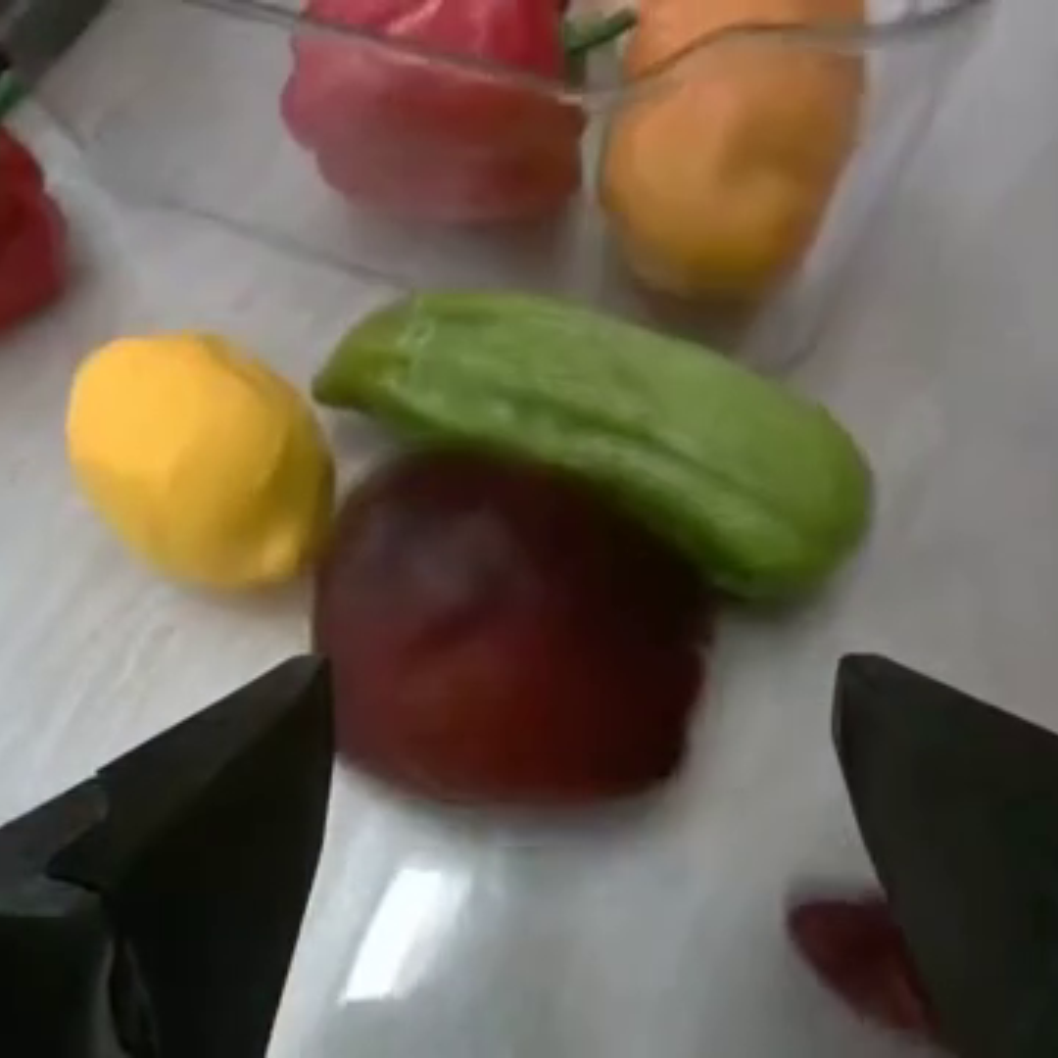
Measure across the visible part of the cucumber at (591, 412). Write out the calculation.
Real size ~ 11.3 cm
Edge pixels: (375, 312), (860, 537)
Size in the image = sqrt((860 - 375)**2 + (537 - 312)**2) = 535 px
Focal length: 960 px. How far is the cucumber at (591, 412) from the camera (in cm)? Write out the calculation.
Depth = focal length * real size / size in the image = 960 * 11.3 / 535 = 20.3 cm
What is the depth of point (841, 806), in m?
0.197
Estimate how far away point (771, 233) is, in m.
0.221
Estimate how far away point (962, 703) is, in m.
0.090
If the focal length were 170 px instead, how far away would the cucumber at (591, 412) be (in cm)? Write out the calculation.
Depth = focal length * real size / size in the image = 170 * 11.3 / 535 = 3.6 cm
